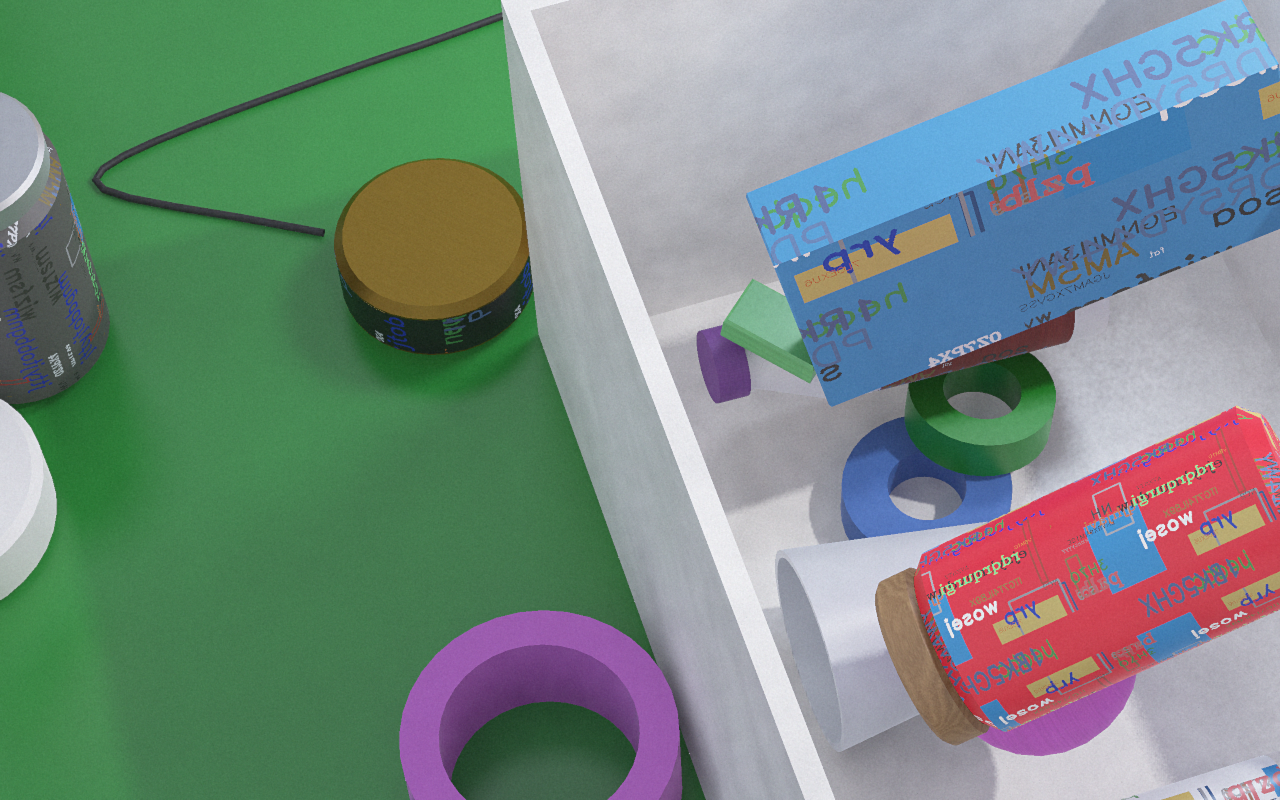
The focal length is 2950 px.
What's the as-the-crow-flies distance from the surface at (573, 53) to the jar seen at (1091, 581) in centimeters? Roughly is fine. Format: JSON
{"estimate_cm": 29}

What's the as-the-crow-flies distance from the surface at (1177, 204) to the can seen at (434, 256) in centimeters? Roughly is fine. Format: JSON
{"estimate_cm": 33}

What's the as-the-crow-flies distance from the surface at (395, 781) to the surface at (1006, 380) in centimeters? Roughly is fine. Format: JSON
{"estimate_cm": 30}

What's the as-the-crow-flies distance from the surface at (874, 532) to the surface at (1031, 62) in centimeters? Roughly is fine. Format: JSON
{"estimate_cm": 20}

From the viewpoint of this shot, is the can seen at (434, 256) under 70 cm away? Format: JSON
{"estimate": false}

